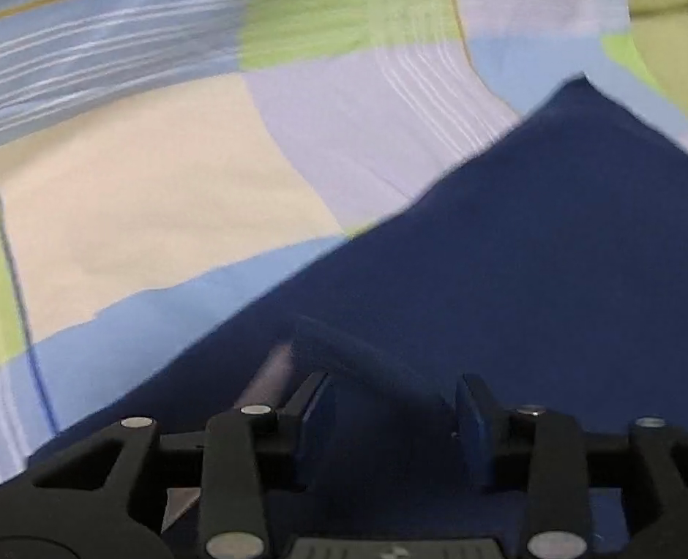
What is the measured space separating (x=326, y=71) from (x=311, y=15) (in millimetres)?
39

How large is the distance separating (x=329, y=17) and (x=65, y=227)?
0.207 m

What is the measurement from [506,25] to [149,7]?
27.6cm

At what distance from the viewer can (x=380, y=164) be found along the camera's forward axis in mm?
308

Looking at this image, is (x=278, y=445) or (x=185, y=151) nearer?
(x=278, y=445)

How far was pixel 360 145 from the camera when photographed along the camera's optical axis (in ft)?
1.036

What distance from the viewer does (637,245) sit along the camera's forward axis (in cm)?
27.3

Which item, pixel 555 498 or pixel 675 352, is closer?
pixel 555 498

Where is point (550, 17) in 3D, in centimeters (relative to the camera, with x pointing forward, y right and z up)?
(40.9, 16.9, 21.9)

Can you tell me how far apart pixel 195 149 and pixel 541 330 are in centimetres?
20.5

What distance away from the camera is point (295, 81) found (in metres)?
0.336

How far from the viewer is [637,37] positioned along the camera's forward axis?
1.848ft

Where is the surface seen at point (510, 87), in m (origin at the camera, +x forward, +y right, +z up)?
(0.372, 0.118, 0.138)

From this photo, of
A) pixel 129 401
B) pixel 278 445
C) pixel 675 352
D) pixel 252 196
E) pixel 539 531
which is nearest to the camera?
pixel 539 531

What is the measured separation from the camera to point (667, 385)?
221 mm

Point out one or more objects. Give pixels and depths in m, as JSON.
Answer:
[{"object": "checked sheet", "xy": [121, 90], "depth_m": 0.281}]

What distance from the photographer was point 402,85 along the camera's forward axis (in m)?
0.351

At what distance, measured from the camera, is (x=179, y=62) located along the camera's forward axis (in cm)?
29.3
